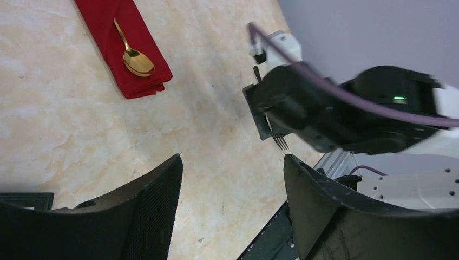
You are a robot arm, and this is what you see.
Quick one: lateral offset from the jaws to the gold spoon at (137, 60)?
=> left 14 cm
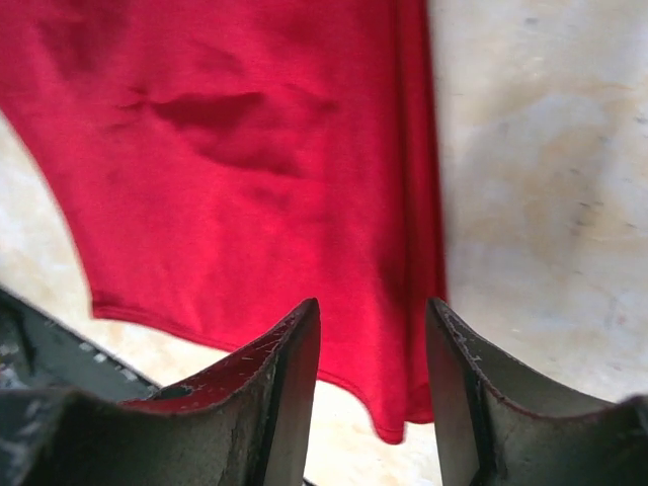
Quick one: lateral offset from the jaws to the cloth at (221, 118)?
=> left 6 cm
